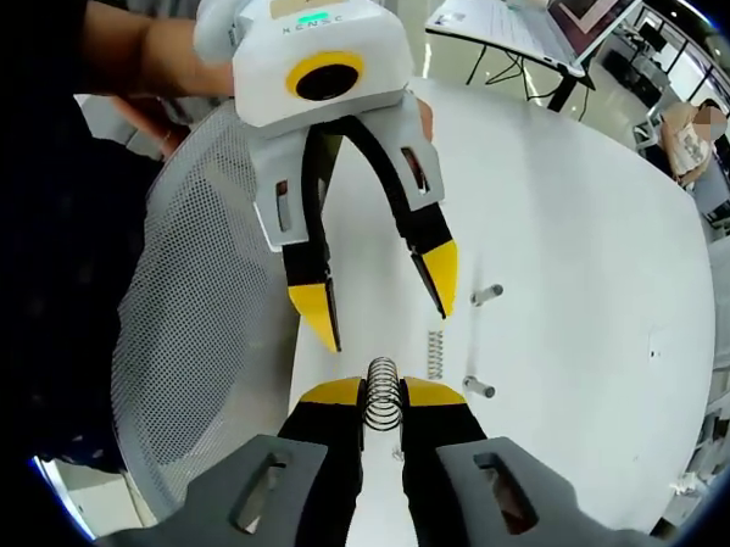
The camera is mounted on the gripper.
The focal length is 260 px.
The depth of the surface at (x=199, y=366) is 197 millimetres.
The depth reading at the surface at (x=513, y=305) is 264 millimetres.
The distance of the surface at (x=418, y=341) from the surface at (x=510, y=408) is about 140 millimetres.
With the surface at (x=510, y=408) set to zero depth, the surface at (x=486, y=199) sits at 70 millimetres.
